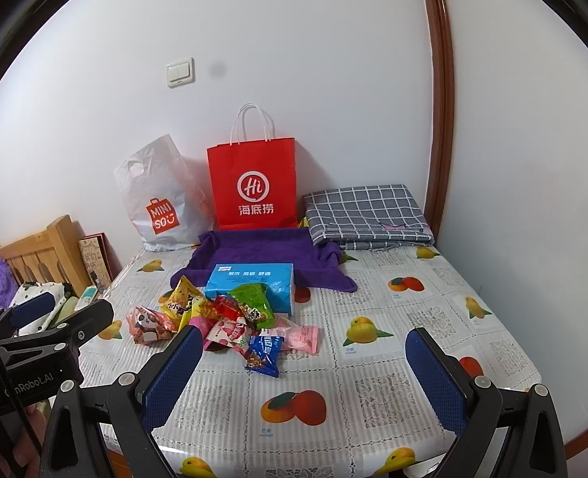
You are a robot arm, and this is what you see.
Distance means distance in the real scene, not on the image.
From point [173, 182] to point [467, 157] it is 82.3 cm.
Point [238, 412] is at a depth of 24.9 cm.
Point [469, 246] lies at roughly 59.7 cm from the camera.
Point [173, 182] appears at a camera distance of 56.9 cm.
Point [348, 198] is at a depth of 72.3 cm.
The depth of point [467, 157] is 55.8 cm.
